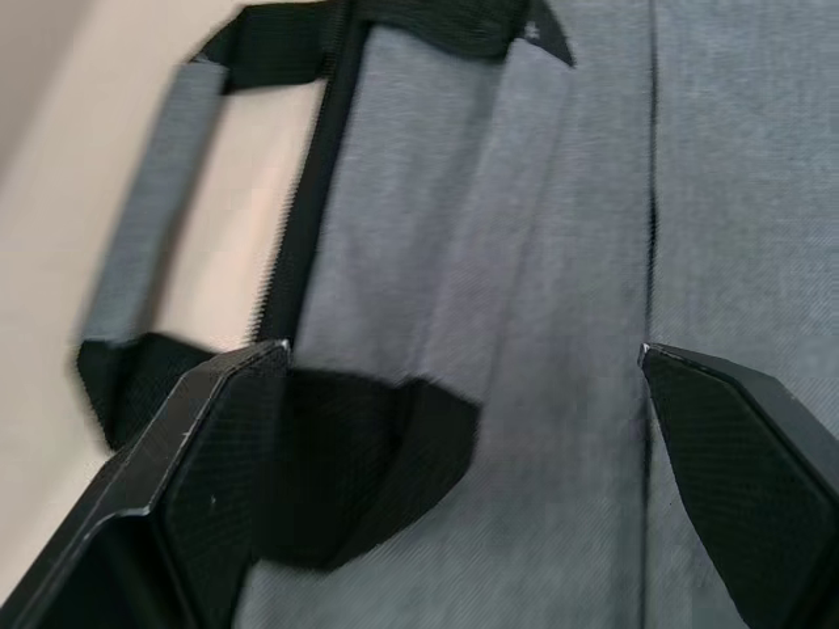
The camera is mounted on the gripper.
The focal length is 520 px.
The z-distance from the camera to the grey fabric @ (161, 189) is 151 mm.
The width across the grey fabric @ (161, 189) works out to 15 mm.
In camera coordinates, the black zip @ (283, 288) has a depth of 118 mm.
